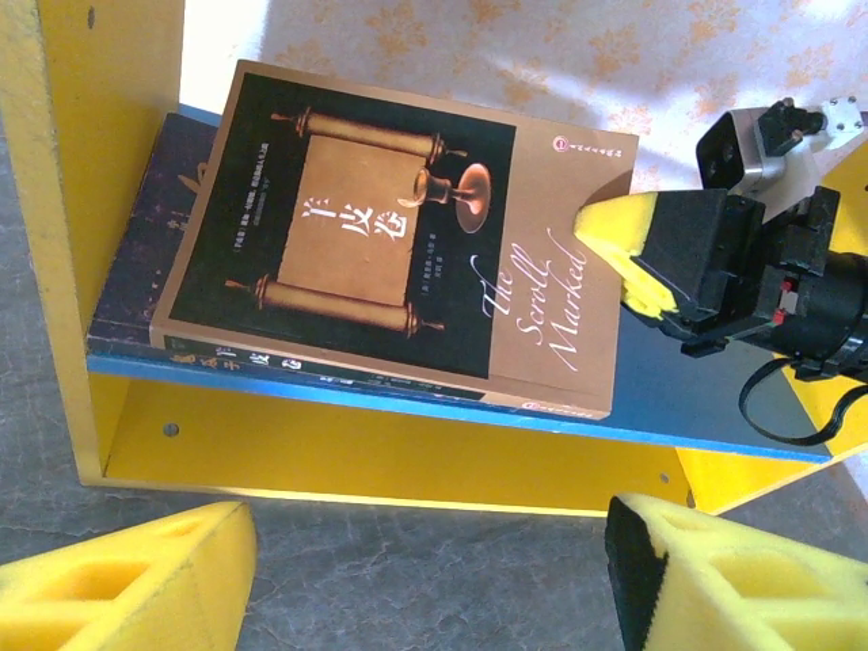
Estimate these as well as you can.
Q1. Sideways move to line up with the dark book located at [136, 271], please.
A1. 13.3 cm left.

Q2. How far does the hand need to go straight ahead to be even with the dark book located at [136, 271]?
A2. 15.1 cm.

